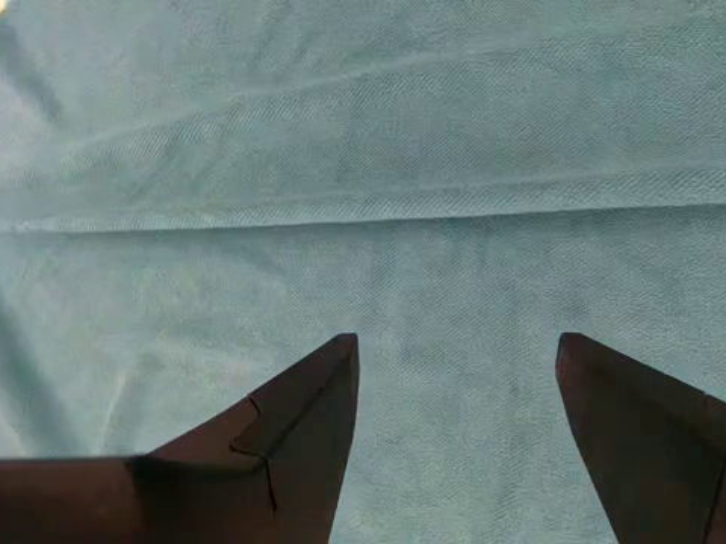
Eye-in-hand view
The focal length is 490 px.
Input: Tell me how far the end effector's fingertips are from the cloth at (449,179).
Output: 95 mm
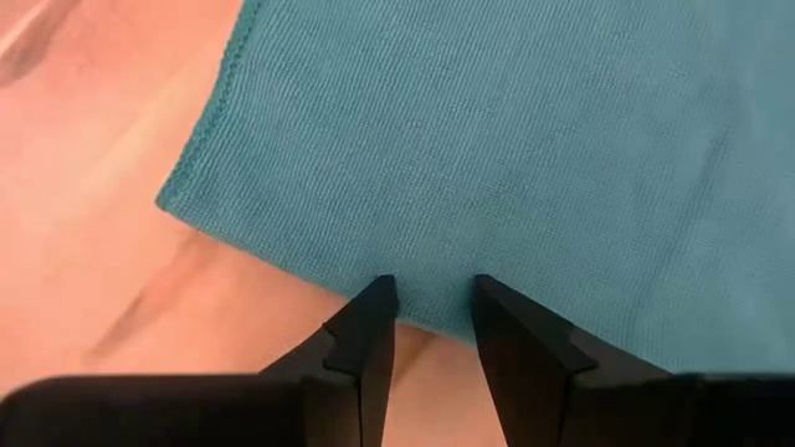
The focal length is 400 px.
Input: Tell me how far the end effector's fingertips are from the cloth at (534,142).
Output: 53 mm
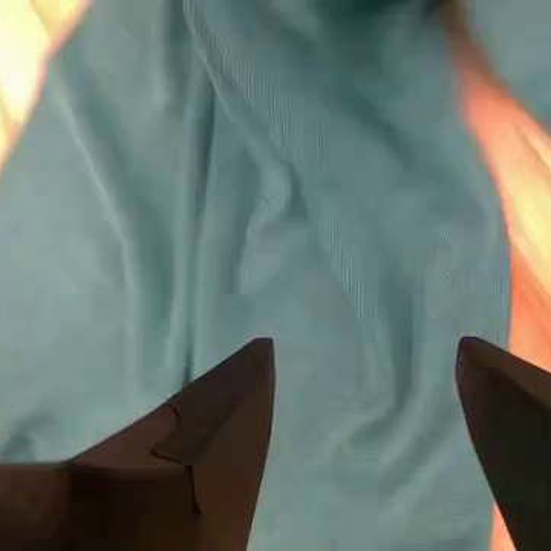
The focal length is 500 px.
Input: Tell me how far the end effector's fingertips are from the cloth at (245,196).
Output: 161 mm
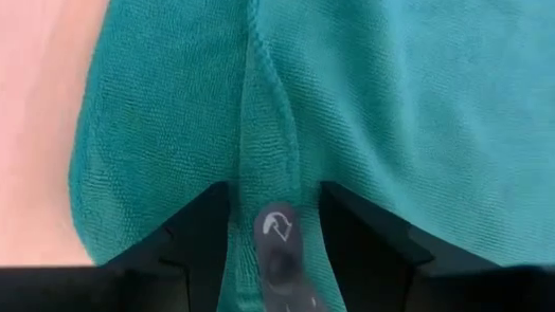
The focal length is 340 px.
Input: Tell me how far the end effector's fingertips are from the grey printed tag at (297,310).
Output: 35 mm
